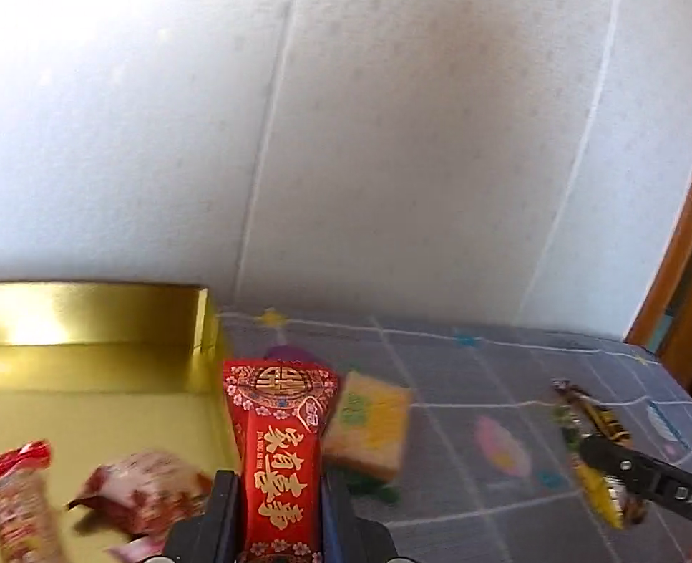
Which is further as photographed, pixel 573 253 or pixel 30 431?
pixel 573 253

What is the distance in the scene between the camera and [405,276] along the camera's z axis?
0.495m

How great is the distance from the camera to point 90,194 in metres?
0.335

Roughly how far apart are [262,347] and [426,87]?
296 mm

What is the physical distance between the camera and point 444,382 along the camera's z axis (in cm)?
37.2

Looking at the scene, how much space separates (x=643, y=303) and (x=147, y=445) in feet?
2.831

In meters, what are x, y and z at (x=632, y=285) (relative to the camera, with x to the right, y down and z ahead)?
(0.520, -0.021, 0.679)

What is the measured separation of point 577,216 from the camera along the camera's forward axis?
55.4 centimetres

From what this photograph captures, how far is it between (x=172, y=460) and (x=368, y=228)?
0.323m

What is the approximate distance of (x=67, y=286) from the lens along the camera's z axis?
0.257m

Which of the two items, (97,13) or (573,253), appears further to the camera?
(573,253)

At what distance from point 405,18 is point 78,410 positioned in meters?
0.425

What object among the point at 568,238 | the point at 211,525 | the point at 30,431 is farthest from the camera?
the point at 568,238

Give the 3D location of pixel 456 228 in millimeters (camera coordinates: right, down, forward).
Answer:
(126, -63, 491)

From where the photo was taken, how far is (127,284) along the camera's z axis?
0.905 ft

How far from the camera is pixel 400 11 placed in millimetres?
364

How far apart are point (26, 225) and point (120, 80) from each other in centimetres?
15.5

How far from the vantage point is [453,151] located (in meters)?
0.448

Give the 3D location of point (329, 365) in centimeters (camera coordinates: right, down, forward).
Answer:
(-1.3, 6.6, 34.4)

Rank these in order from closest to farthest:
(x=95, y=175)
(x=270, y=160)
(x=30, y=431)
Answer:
(x=30, y=431)
(x=95, y=175)
(x=270, y=160)

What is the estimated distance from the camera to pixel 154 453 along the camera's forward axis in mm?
178

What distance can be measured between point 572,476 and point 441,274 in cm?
27.4

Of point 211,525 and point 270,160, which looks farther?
point 270,160
